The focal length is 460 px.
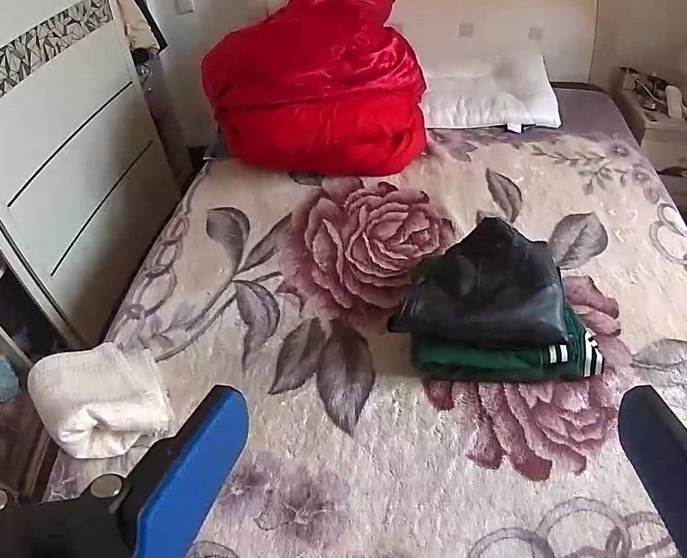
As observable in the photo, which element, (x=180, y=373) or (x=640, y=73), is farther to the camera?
(x=640, y=73)

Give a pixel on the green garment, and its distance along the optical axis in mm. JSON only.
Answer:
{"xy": [487, 358], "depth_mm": 702}

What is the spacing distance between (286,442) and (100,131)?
50.57 inches

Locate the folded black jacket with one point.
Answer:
[487, 286]

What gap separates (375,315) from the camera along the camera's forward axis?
856mm

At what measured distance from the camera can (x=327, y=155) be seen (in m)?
1.141

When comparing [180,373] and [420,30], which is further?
[420,30]

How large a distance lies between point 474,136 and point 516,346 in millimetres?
791

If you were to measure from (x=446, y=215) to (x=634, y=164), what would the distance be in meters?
0.612

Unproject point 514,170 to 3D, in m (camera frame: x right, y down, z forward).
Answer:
(0.441, -0.283, 1.133)

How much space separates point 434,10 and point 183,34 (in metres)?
1.027

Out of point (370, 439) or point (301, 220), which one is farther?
point (301, 220)

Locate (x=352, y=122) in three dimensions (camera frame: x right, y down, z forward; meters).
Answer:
(0.015, -0.373, 1.078)

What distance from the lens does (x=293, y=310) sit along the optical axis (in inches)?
34.99

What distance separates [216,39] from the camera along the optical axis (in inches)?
65.40

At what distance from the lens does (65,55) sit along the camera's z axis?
1156 mm

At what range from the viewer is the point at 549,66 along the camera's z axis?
145.1 cm

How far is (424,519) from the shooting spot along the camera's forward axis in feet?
1.900

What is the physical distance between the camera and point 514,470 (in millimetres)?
605
